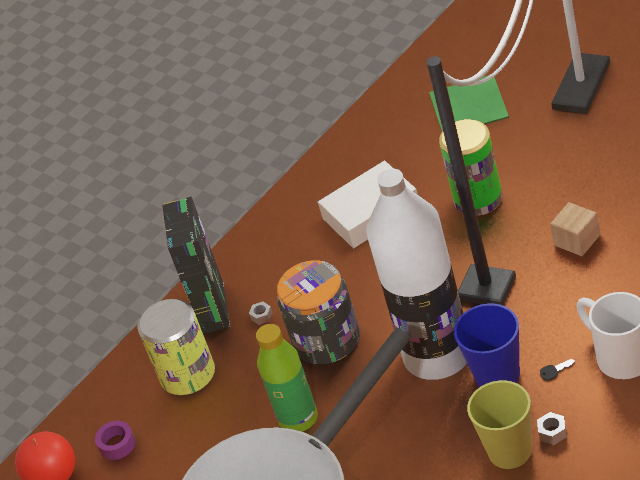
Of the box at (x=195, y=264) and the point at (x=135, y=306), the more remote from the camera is the point at (x=135, y=306).
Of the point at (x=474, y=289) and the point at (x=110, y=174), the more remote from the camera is the point at (x=110, y=174).
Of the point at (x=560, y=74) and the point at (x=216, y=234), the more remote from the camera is the point at (x=216, y=234).
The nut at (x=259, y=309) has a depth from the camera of 8.7 feet.
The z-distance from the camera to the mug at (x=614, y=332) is 8.2 feet.
